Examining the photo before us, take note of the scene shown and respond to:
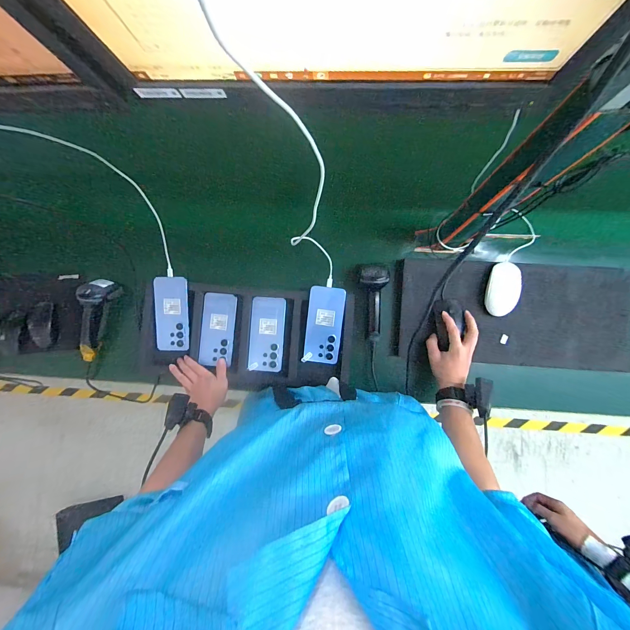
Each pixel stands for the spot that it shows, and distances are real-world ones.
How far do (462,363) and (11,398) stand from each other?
193.3cm

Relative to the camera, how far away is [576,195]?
0.603m

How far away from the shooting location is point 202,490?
0.868 ft

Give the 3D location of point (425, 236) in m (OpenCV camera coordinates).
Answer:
(0.243, -0.174, 0.654)

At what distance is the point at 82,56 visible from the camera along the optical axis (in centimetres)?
23.4

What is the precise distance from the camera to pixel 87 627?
0.172 metres

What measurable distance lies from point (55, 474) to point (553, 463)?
218.5 cm

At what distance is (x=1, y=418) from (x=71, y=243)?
1.322 meters

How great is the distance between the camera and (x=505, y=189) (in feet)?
1.301

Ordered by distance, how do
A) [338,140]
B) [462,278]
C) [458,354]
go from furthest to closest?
[462,278]
[458,354]
[338,140]

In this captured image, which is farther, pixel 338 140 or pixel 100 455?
pixel 100 455

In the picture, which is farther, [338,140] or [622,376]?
[622,376]

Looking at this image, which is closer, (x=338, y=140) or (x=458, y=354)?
(x=338, y=140)

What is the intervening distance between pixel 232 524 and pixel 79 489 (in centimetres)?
159.7

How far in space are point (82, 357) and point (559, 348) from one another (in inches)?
42.33

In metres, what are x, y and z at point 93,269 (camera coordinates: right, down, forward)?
(-0.544, -0.111, 0.729)

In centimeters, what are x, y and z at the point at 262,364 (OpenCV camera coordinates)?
(-11.9, 11.3, 67.7)

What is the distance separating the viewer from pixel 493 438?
1.321 m

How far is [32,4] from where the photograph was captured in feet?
0.636

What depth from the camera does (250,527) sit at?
0.746 feet

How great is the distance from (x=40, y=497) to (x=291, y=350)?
148.8 centimetres

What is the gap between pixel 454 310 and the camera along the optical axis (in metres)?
0.619

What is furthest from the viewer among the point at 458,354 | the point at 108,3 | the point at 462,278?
the point at 462,278
